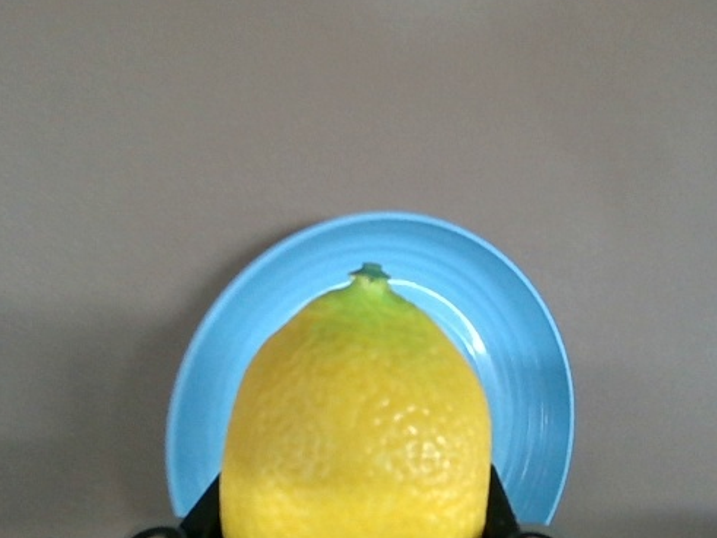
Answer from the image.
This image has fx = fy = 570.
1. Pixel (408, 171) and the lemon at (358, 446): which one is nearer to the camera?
lemon at (358, 446)
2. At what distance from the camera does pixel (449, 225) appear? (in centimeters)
26.4
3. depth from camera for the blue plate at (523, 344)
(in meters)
0.287
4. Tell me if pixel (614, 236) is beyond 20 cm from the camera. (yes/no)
yes
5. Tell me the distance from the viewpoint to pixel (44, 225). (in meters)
0.234
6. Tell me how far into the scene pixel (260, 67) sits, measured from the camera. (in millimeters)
268
